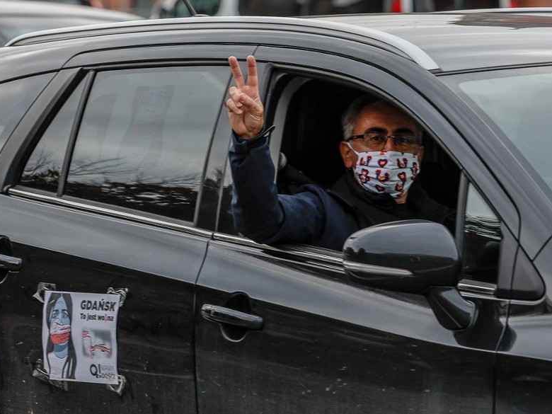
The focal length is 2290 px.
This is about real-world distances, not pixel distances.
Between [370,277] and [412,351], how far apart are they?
0.21m

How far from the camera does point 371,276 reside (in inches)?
193

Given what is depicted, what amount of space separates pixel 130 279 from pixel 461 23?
131 centimetres

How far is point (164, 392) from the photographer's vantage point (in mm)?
6019

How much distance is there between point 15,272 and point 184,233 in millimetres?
805

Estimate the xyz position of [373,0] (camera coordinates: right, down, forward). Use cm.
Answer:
(95, -201, 2228)

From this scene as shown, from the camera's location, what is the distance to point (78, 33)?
25.4 ft

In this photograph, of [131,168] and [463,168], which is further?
[131,168]

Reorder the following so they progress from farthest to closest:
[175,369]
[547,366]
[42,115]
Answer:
[42,115] → [175,369] → [547,366]

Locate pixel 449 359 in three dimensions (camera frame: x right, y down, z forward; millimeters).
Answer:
(368, 323, 4857)

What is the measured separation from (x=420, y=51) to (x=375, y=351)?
0.91 meters

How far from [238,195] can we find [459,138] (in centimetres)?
86

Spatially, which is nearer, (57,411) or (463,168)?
(463,168)

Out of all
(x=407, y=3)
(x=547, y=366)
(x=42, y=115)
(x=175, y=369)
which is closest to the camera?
(x=547, y=366)

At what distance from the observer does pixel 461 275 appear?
4.83m

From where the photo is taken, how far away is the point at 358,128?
680 cm

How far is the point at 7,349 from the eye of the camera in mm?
6857

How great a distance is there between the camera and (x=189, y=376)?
5.88 m

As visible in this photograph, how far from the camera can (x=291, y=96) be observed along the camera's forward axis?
6496mm

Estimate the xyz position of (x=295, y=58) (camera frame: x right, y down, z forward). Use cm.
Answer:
(5, -40, 608)

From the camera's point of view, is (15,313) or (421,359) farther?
(15,313)

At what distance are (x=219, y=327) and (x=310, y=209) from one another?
0.57 metres

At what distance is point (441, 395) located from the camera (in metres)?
4.84
